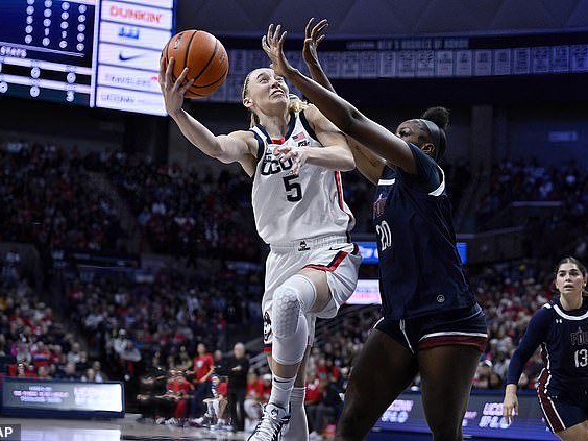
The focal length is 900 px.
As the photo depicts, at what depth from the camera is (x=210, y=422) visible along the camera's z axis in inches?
535

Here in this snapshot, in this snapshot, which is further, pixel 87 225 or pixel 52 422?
pixel 87 225

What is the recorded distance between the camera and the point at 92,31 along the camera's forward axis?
2331 cm

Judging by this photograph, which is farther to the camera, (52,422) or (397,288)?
(52,422)

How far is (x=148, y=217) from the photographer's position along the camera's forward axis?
2614 centimetres

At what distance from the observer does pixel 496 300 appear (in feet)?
70.2

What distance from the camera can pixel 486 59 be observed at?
26403mm

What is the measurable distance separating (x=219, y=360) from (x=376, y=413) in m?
13.0

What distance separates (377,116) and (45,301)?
12147 millimetres

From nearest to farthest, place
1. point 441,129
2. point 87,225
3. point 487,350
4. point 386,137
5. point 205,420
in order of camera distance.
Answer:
point 386,137, point 441,129, point 205,420, point 487,350, point 87,225

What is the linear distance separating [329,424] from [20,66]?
43.4 feet

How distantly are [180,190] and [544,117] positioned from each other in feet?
37.6

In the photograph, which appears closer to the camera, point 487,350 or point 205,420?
point 205,420

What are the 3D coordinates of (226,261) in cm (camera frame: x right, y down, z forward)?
(-193, 116, 2589)

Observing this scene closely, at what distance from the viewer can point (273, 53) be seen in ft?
14.3

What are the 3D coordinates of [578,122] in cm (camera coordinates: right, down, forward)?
(871, -301, 2756)

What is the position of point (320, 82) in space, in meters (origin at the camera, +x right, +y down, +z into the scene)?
(0.14, -0.73, 4.76)

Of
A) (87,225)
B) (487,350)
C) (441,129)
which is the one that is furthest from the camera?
(87,225)

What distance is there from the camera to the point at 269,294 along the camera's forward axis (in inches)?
214

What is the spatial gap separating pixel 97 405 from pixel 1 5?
11.6 meters

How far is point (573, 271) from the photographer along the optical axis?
6424mm

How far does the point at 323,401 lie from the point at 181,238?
1174cm

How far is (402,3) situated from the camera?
27952 mm
